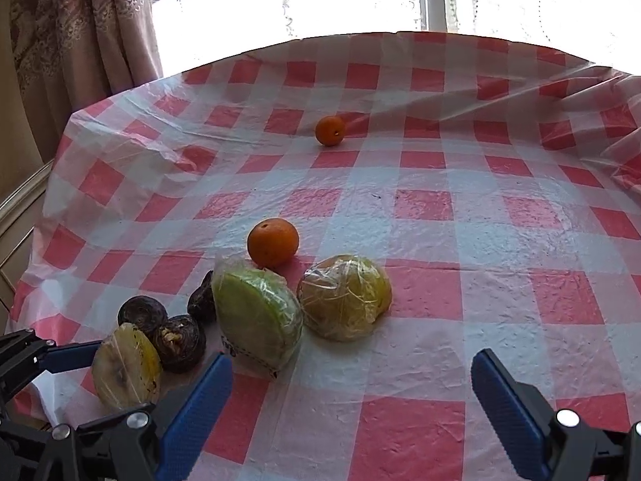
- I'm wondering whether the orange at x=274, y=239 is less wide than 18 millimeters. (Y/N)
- N
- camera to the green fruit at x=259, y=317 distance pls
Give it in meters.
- 0.156 meters
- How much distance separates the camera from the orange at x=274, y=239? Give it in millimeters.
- 231 millimeters
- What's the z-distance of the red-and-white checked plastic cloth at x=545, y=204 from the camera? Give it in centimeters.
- 28.1 centimeters
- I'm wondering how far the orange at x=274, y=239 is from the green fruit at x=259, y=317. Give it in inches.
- 3.5 inches
